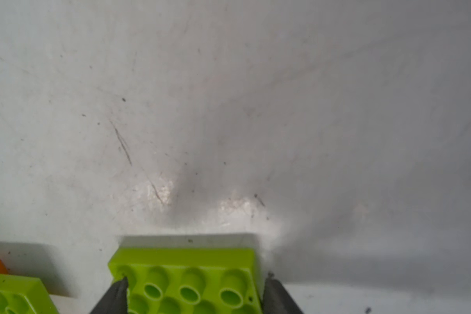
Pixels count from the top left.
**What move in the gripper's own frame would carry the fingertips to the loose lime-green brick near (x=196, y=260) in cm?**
0.1 cm left / 0.7 cm up / 0.9 cm forward

